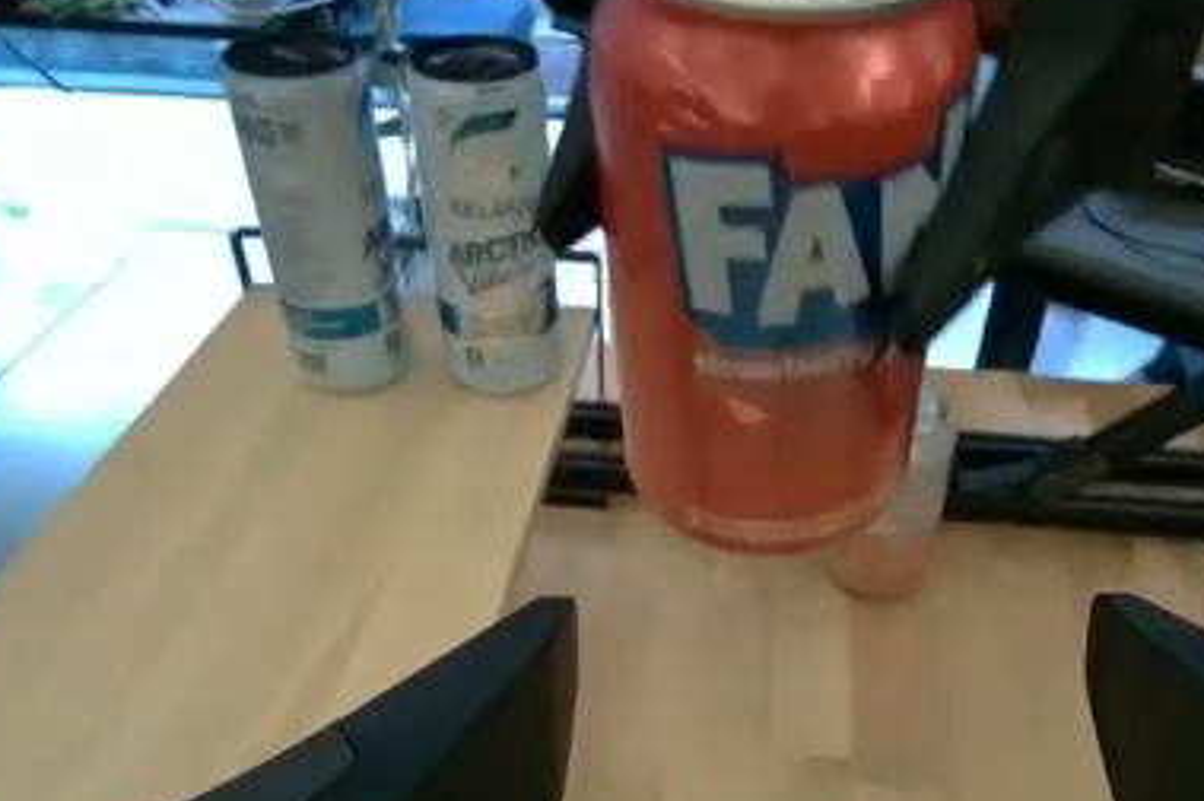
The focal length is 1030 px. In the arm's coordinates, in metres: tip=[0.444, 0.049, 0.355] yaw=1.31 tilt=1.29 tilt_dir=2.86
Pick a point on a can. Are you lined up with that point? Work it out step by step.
Can: pixel (783, 211)
Where the gripper would land, going straight down: below the image
Gap right in the image ~ -0.003 m
Gap up in the image ~ 0.073 m
Image right, in the arm's axes = (cos(yaw), sin(yaw)) = (cos(1.31), sin(1.31)) = (0.258, 0.966)
Image up, in the arm's axes = (-sin(yaw), cos(yaw)) = (-0.966, 0.258)
Move = gap right * image right + gap up * image up = -0.003 * (0.258, 0.966) + 0.073 * (-0.966, 0.258) = (-0.071, 0.016) m
New position = tip + move = (0.444, 0.049) + (-0.071, 0.016) = (0.373, 0.065) m
Distance to move = sqrt((-0.071)**2 + 0.016**2) = 0.073 m
Lined up (within 0.02 m)? 0.073 >= 0.02, so no
